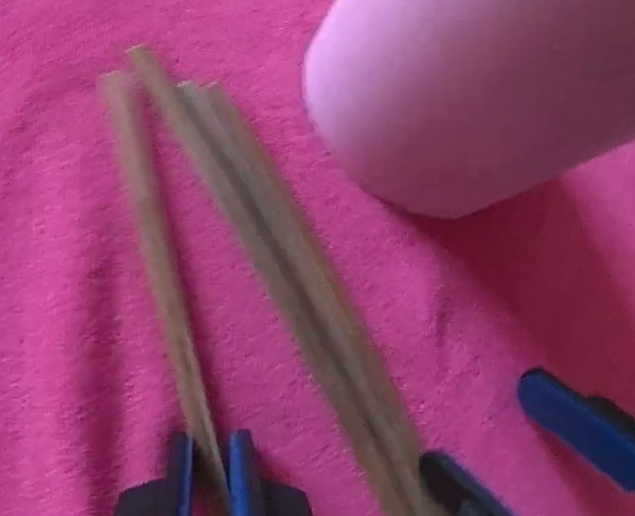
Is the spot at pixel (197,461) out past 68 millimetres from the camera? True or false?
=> true
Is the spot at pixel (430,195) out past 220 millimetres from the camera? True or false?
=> false
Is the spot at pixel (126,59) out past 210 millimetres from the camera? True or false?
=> false
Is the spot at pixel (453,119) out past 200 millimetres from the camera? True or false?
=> false
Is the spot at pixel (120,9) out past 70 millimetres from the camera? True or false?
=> true
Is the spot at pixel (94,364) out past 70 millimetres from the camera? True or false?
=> true
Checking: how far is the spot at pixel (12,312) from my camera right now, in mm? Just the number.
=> 101
